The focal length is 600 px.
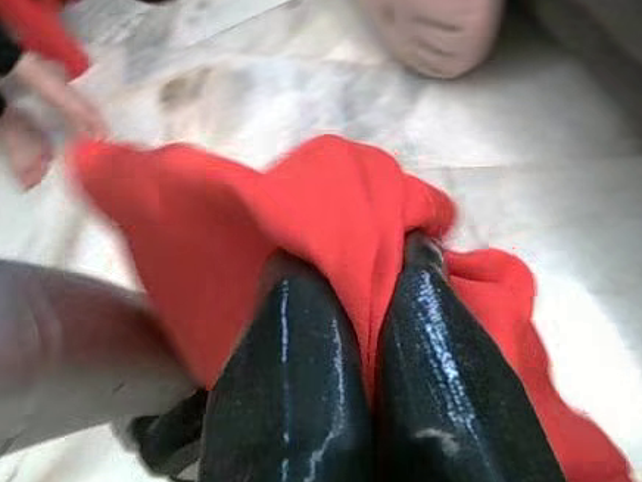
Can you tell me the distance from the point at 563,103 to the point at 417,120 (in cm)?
21.7

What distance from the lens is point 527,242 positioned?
82.4cm

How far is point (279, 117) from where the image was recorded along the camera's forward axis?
104.2cm

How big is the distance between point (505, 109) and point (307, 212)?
89.9 centimetres

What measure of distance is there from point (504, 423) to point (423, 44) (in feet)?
2.946

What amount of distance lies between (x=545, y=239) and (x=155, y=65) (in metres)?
0.850

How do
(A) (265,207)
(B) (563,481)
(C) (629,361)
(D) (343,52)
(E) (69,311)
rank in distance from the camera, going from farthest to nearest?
1. (D) (343,52)
2. (C) (629,361)
3. (E) (69,311)
4. (A) (265,207)
5. (B) (563,481)

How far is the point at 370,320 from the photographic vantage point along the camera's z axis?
70mm

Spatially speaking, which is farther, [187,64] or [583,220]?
[187,64]

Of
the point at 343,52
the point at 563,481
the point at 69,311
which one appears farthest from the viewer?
the point at 343,52

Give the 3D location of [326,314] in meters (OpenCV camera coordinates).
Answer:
(0.000, 0.008, 0.067)

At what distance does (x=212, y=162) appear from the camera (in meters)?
0.102

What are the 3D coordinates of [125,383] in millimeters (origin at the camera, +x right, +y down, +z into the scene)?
(-100, 73, 306)

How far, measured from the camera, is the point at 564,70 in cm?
91.2

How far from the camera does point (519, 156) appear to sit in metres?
0.874

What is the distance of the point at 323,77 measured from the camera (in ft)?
3.456

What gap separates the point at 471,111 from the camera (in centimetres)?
92.6

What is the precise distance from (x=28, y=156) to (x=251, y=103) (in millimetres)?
461

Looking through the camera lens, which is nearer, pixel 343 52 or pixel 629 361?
pixel 629 361

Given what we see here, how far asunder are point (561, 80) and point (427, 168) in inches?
9.79

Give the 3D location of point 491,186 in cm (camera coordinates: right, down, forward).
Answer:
(24.6, -8.0, 86.7)

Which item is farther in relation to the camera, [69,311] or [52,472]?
[52,472]

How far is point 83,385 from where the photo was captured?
0.921ft
